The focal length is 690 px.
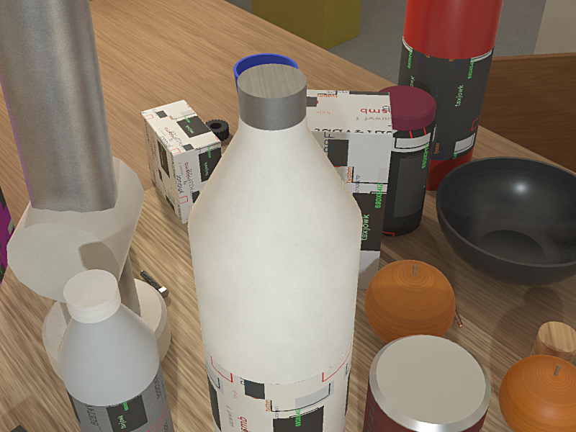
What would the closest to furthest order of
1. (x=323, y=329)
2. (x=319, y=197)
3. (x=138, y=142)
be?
(x=319, y=197)
(x=323, y=329)
(x=138, y=142)

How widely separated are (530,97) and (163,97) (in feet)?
2.942

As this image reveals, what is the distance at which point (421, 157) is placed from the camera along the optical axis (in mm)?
624

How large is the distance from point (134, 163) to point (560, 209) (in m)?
0.456

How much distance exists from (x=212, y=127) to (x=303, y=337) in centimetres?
51.7

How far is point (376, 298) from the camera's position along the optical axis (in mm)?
551

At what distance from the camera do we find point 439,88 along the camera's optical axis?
26.13 inches

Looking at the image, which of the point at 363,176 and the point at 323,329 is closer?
the point at 323,329

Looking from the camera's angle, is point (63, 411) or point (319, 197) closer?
point (319, 197)

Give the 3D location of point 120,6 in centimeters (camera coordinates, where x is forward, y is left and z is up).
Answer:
(111.2, 26.8, 33.6)

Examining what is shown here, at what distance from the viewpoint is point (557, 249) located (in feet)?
2.170

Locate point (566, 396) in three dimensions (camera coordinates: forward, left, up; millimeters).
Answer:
(475, -191, -124)

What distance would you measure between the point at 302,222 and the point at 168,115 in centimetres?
42.1

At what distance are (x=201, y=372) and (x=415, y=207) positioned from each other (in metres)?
0.255

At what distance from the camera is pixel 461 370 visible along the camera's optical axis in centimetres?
42.8

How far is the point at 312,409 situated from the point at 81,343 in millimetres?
138

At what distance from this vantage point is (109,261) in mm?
463

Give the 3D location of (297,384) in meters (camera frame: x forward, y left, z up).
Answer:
(0.369, -0.005, -0.090)

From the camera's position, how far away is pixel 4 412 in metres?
0.535

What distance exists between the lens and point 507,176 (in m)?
0.694

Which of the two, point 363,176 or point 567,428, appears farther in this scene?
point 363,176

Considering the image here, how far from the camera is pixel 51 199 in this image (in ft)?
1.465

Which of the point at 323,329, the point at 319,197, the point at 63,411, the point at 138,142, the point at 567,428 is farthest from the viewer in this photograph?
the point at 138,142
